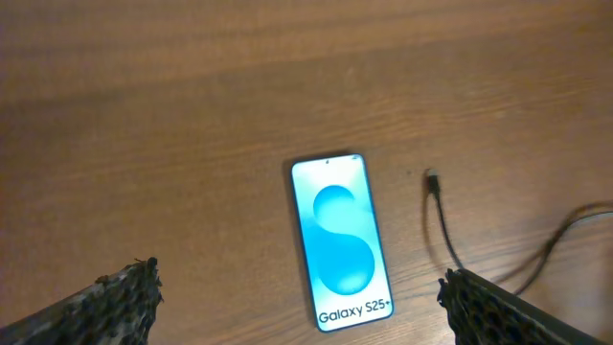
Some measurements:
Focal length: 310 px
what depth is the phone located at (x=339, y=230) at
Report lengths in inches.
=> Roughly 11.7 inches
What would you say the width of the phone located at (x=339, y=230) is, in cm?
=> Roughly 7.3 centimetres
